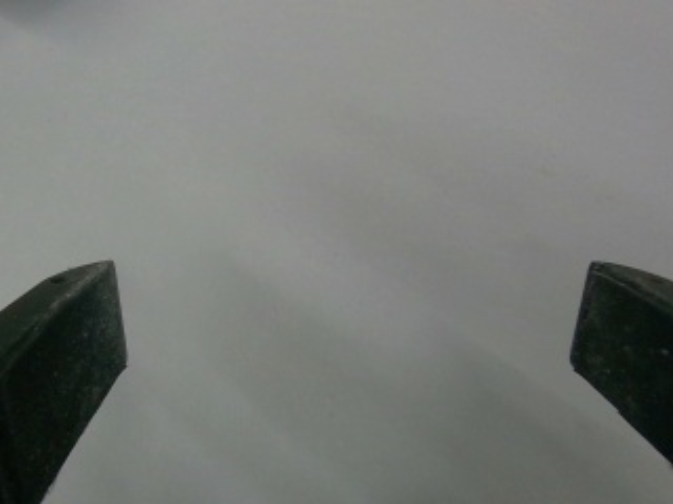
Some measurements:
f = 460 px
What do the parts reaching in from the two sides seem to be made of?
They look like they are made of black plastic or rubber.
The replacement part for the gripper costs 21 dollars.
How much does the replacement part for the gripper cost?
The replacement part costs 21 dollars.
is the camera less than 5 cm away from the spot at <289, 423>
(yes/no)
no
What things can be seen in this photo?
Two black gripper fingers and a plain pale grey surface are in view.
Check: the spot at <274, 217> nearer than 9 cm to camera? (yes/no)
no
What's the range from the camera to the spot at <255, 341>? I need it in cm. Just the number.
12.2
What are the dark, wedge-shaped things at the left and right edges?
gripper fingers
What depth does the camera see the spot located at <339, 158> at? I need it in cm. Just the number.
15.0
